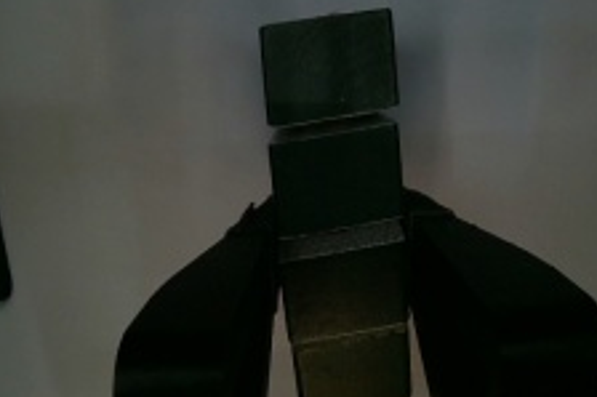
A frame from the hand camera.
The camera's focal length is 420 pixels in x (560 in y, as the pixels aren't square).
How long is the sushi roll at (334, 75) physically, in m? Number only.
0.030
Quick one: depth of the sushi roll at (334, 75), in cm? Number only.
9.6
